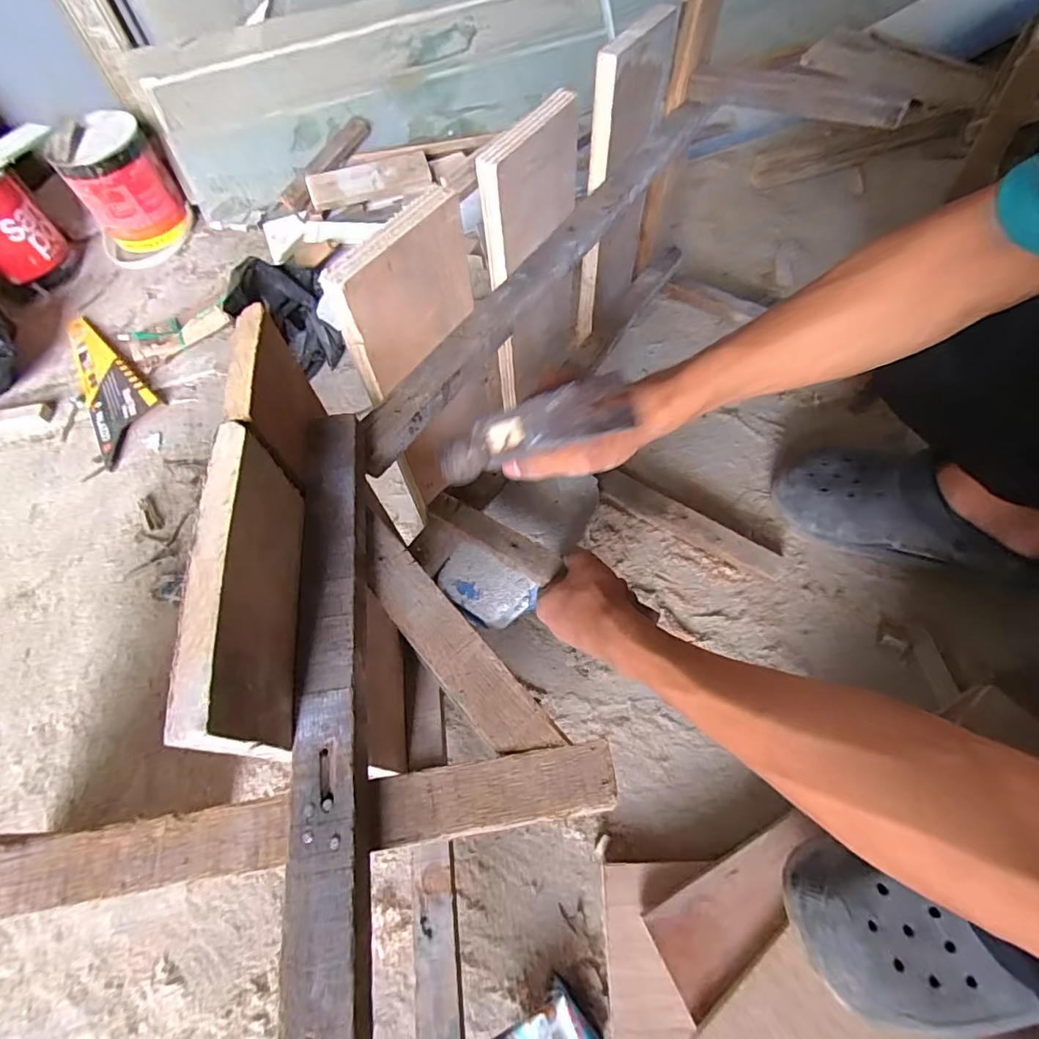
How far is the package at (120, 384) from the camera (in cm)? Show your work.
Endpoints: (72, 321), (118, 460)
Actual size ≈ 21.9 cm
Apparent size = √((118 - 72)² + (460 - 321)²) = 146 px
Focal length ≈ 510 px
Depth = focal length × actual size / apparent size = 510 × 21.9 / 146 = 76.5 cm
